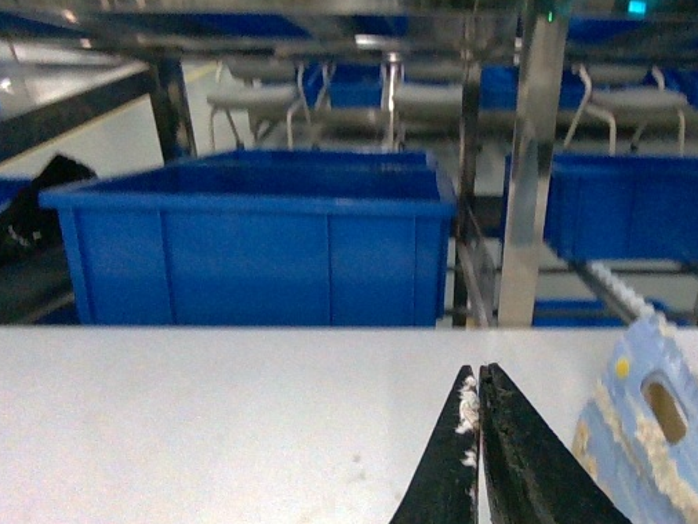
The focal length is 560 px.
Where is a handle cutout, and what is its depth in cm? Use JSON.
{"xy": [661, 400], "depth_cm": 30.9}
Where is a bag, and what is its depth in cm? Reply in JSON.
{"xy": [655, 444], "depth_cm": 30.2}
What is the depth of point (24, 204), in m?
1.050
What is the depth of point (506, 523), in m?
0.087
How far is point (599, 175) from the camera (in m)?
0.966
